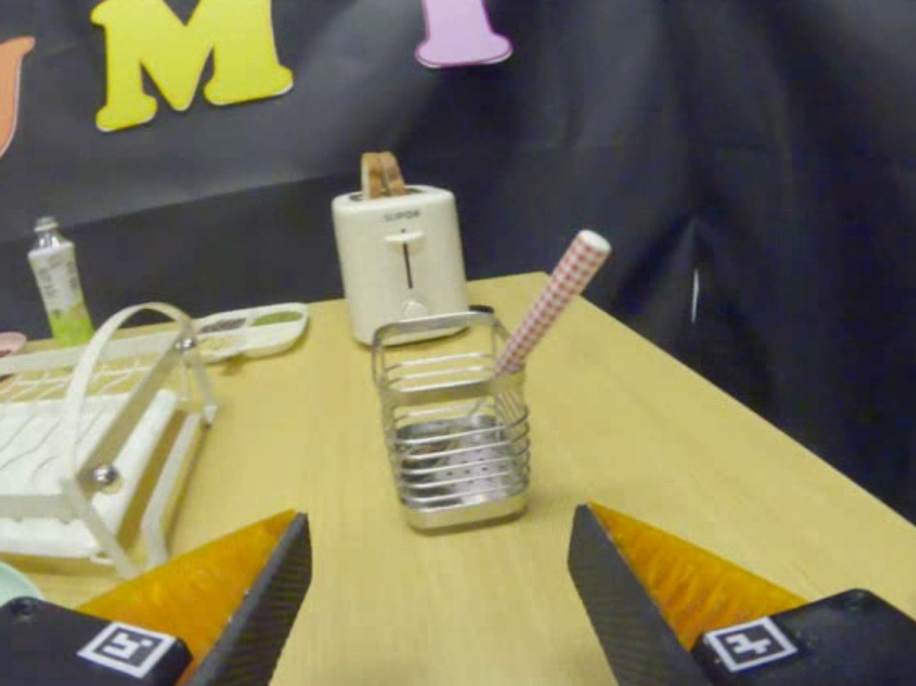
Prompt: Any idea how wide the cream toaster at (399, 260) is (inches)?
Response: 4.6

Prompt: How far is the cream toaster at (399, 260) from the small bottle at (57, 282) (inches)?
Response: 17.4

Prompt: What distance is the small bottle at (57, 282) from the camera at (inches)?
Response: 20.7

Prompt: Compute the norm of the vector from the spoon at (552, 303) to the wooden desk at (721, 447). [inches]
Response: 8.3

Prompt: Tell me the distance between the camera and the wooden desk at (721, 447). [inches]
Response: 12.2

